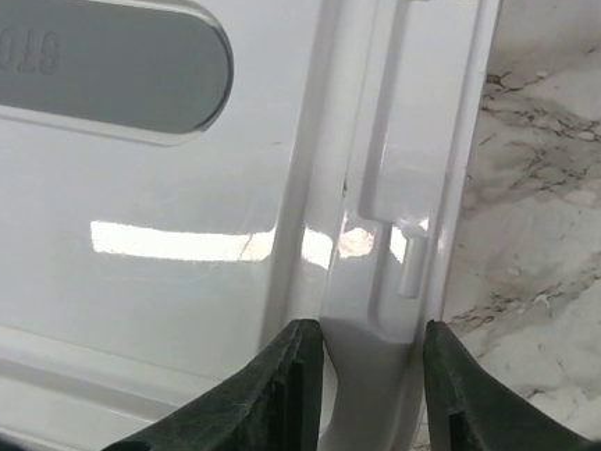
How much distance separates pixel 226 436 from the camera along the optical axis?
0.08m

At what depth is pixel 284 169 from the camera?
0.494 ft

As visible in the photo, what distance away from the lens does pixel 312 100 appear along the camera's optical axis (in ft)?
0.49

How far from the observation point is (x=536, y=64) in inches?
10.87

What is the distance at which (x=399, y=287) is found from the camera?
14.2 centimetres

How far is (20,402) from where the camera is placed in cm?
17.4

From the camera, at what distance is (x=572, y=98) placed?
270 millimetres

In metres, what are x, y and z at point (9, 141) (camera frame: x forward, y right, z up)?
(0.175, -0.077, 0.022)

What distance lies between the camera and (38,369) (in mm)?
172

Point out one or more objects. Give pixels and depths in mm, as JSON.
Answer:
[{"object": "flat white lid", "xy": [50, 198], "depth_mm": 171}]

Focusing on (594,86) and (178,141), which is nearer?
(178,141)

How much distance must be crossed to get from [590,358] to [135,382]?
0.21 metres

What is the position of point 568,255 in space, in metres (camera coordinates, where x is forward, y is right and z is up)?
(0.269, 0.126, -0.014)

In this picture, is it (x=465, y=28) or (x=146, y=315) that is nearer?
(x=465, y=28)

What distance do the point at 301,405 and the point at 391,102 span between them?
0.07m

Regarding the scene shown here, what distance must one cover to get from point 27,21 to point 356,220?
0.10 metres

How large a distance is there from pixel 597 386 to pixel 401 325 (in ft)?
0.57

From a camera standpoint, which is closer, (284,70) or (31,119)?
(284,70)
